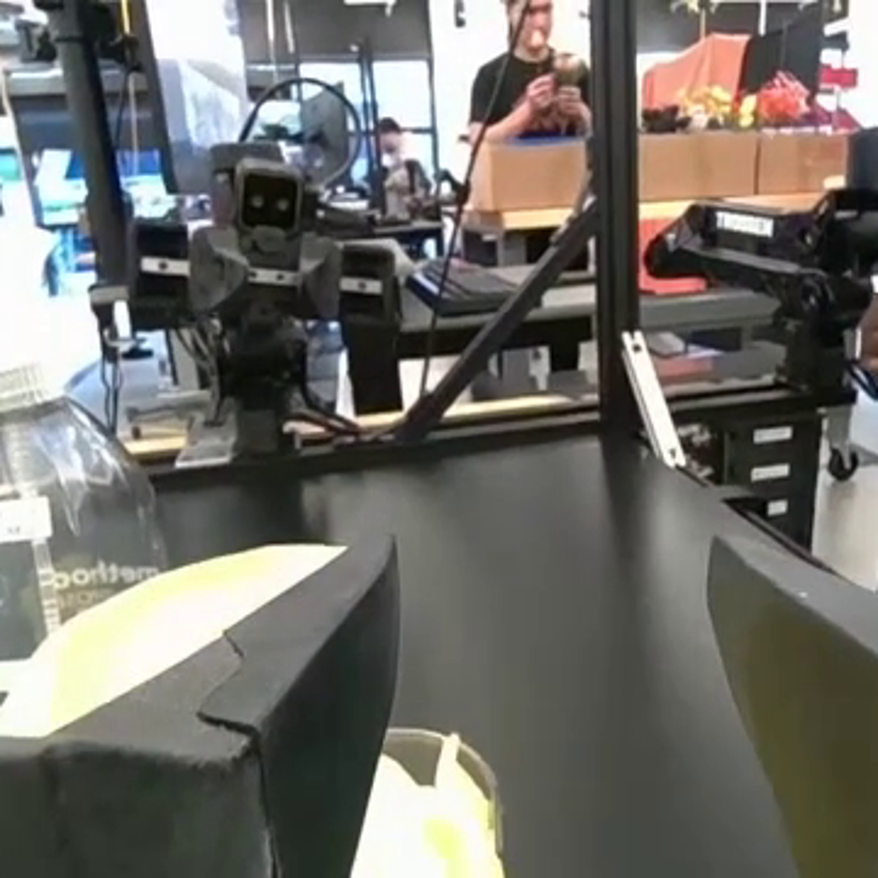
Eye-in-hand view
1. Find the left/right offset of the bottle at [32, 528] relative to the tips of the gripper. [centimetres]
15.3 to the left
2. How far ahead, along the approach direction, is the bottle at [32, 528] from the gripper fingers in centimetres? Just the number.
12.6
